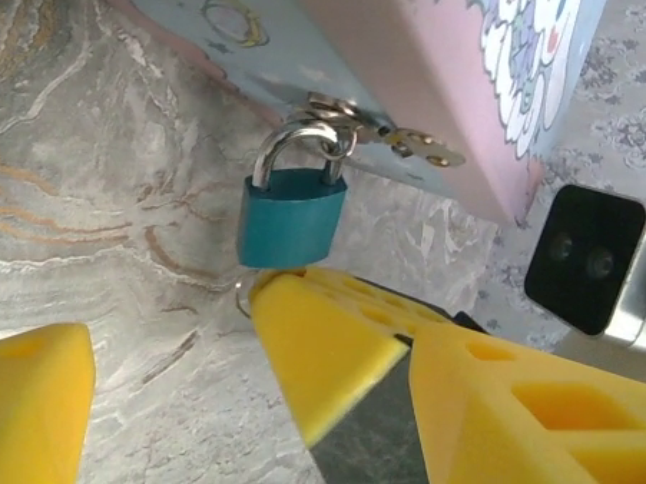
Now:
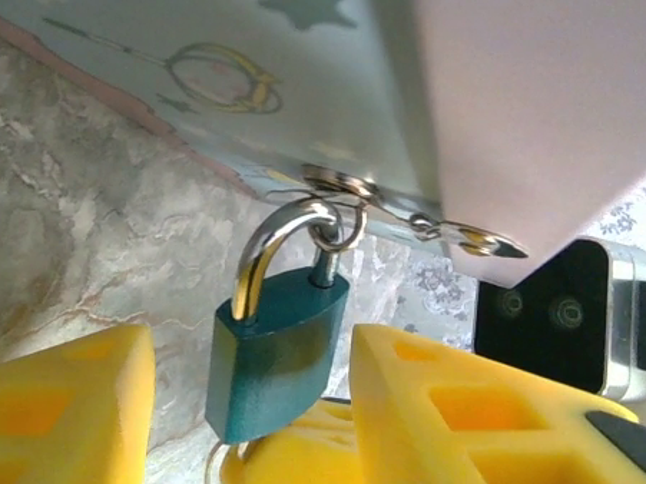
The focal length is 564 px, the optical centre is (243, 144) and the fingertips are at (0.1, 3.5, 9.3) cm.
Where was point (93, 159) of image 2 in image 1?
[198, 97]
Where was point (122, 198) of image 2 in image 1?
[215, 128]
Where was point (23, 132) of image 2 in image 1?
[156, 72]
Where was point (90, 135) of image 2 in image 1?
[196, 80]
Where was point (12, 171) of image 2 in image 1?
[148, 95]
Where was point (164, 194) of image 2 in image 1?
[245, 131]
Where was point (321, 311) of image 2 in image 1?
[322, 197]
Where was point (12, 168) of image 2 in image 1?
[149, 94]
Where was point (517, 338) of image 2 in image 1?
[553, 279]
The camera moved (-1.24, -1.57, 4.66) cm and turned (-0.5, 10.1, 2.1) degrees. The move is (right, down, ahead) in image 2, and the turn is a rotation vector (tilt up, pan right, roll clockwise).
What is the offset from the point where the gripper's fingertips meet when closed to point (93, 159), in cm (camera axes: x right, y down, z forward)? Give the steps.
In image 1: (198, 97)
Lens distortion: small
With the camera's turn undone = (198, 97) rotated by (0.5, -10.1, -2.1) degrees = (94, 94)
Disparity in y = 94 - 159 = -65 px
Pixels from centre = 94 - 144 = -50 px
Depth = (focal length * move down - pixels from centre * move ahead) / disparity = (564 * (-1.57) - (-50) * 4.66) / (-65) = (-885.48 - (-233)) / (-65) = -652.48 / (-65) = 10.0 cm
Right of the camera = (x - centre x) * depth / focal length = (93 - 243) * 10.0 / 564 = -2.7 cm
Down from the camera = (y - centre y) * depth / focal length = (159 - 144) * 10.0 / 564 = 0.3 cm
From the fingertips = (right, down, depth) - fingertips = (-2.7, 0.3, 10.0) - (0.1, 3.5, 9.3) = (-2.8, -3.2, 0.7) cm
If I closed now, would that point be between the fingertips? no
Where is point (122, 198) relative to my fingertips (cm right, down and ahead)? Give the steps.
In image 1: (215, 128)
Lens distortion: small
With the camera's turn undone = (215, 128) rotated by (0.5, -10.1, -2.1) degrees = (113, 126)
Disparity in y = 126 - 198 = -72 px
Pixels from centre = 126 - 144 = -18 px
Depth = (focal length * move down - pixels from centre * move ahead) / disparity = (564 * (-1.57) - (-18) * 4.66) / (-72) = (-885.48 - (-83.88)) / (-72) = -801.6 / (-72) = 11.1 cm
Right of the camera = (x - centre x) * depth / focal length = (122 - 243) * 11.1 / 564 = -2.4 cm
Down from the camera = (y - centre y) * depth / focal length = (198 - 144) * 11.1 / 564 = 1.1 cm
From the fingertips = (right, down, depth) - fingertips = (-2.4, 1.1, 11.1) - (0.1, 3.5, 9.3) = (-2.5, -2.4, 1.8) cm
If I closed now, would that point be between the fingertips? no
